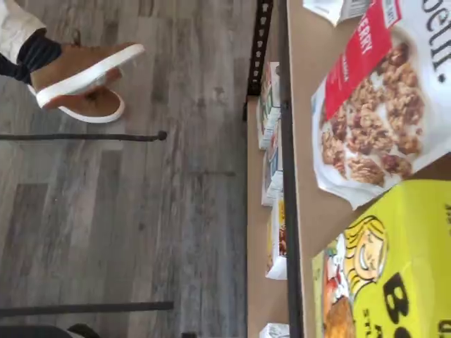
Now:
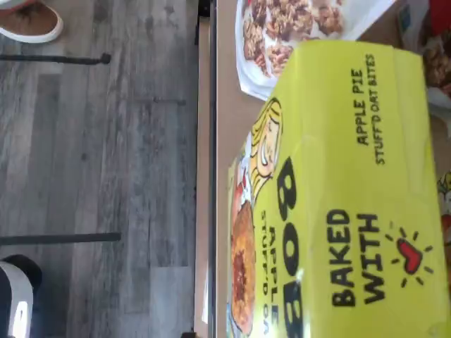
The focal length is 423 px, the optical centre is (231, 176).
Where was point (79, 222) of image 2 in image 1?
[135, 290]
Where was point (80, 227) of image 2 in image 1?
[136, 295]
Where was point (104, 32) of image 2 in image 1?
[161, 112]
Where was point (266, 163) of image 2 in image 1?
[366, 268]
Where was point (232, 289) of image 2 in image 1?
out of view
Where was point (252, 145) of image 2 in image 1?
[347, 247]
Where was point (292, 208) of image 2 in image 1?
[404, 315]
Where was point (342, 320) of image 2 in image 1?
out of view
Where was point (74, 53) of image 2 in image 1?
[134, 131]
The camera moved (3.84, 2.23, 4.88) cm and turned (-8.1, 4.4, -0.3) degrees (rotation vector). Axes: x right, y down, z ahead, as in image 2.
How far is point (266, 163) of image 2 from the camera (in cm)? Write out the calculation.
In image 1: (366, 268)
Lens distortion: small
With the camera's turn undone = (366, 268) rotated by (8.1, -4.4, 0.3) degrees = (328, 206)
Disparity in x = 328 − 266 = 62 px
Pixels from centre = 328 − 231 = 97 px
Depth = (focal length × move right − pixels from centre × move ahead) ÷ disparity = (423 × 3.84 − 97 × 4.88) ÷ 62 = (1624.32 − 473.36) ÷ 62 = 1150.96 ÷ 62 = 18.6 cm
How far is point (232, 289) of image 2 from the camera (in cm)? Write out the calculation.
In image 1: out of view, so can't triangulate
Depth by eye ≈ 24.1 cm
